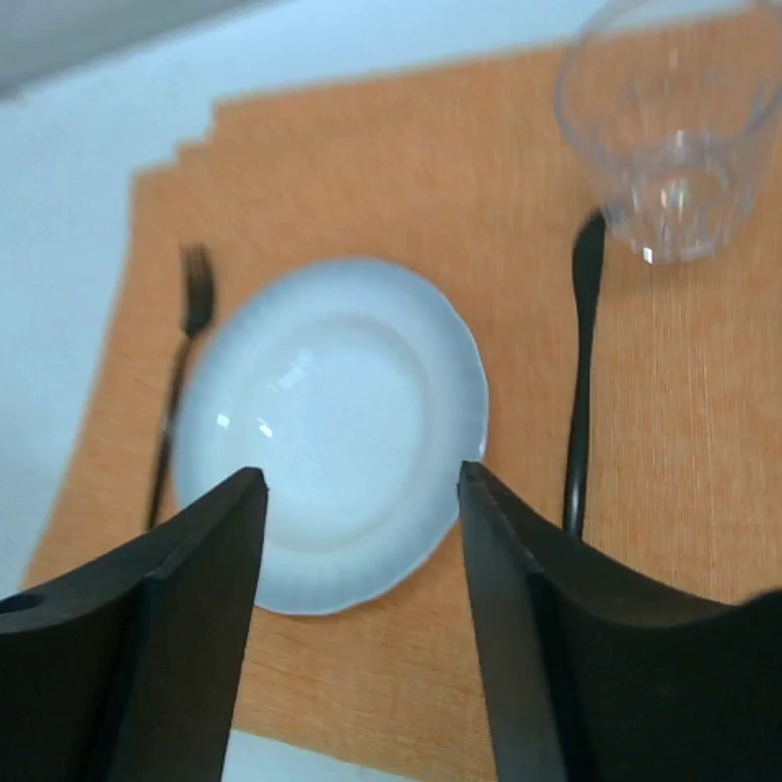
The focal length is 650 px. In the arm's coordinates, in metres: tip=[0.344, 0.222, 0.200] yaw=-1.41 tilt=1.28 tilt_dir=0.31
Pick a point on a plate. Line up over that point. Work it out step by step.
Plate: pixel (342, 383)
Where the gripper would land: (537, 559)
Error right in the image: about -0.094 m
Error up in the image: about 0.098 m
Image right, in the arm's axes = (cos(yaw), sin(yaw)) = (cos(-1.41), sin(-1.41)) = (0.160, -0.987)
Image up, in the arm's axes = (-sin(yaw), cos(yaw)) = (0.987, 0.160)
Move = error right * image right + error up * image up = -0.094 * (0.160, -0.987) + 0.098 * (0.987, 0.160) = (0.082, 0.108) m
New position = tip + move = (0.344, 0.222) + (0.082, 0.108) = (0.426, 0.330) m
Distance to move = sqrt(0.082^2 + 0.108^2) = 0.136 m
Lined up before the move (within 0.02 m)? 0.136 >= 0.02, so no
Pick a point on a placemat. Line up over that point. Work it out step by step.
Placemat: pixel (748, 383)
Where the gripper would land: (537, 559)
Error right in the image: about 0.097 m
Error up in the image: about 0.066 m
Image right, in the arm's axes = (cos(yaw), sin(yaw)) = (cos(-1.41), sin(-1.41)) = (0.160, -0.987)
Image up, in the arm's axes = (-sin(yaw), cos(yaw)) = (0.987, 0.160)
Move = error right * image right + error up * image up = 0.097 * (0.160, -0.987) + 0.066 * (0.987, 0.160) = (0.081, -0.085) m
New position = tip + move = (0.344, 0.222) + (0.081, -0.085) = (0.425, 0.137) m
Distance to move = sqrt(0.081^2 + (-0.085)^2) = 0.117 m
Lined up before the move (within 0.02 m)? 0.117 >= 0.02, so no
